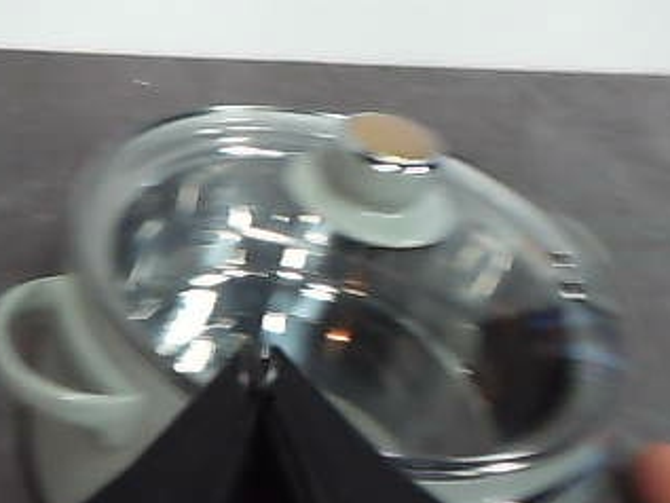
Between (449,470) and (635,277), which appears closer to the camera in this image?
(449,470)

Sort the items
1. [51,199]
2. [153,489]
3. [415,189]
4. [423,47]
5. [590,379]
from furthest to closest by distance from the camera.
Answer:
[423,47] → [51,199] → [590,379] → [415,189] → [153,489]

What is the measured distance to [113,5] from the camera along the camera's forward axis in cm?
79.5

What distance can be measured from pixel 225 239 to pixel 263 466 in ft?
1.19

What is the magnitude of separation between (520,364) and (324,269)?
0.350 feet

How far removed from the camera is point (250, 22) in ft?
2.84

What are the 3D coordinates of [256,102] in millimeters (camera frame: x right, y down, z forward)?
(-66, -126, 803)

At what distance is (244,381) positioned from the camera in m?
0.12

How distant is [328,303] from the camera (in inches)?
20.08

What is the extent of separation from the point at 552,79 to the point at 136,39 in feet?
1.49

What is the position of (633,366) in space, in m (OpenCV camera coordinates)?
(0.189, 0.072, 0.638)

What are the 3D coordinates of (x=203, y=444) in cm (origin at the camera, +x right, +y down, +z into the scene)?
(-1.4, 2.0, 10.1)

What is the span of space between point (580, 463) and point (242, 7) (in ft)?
1.98

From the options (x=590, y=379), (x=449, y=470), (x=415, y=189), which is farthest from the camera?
(x=590, y=379)

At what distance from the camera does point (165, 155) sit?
1.436 feet

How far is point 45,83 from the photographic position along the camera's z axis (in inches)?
28.77

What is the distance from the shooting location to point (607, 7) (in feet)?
3.38

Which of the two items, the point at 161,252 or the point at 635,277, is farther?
the point at 635,277

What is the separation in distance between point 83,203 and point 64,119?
1.104ft

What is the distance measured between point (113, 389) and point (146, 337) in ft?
0.07

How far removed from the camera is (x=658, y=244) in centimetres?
78.1

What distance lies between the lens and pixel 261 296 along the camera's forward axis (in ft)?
1.62

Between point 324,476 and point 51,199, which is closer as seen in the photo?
point 324,476
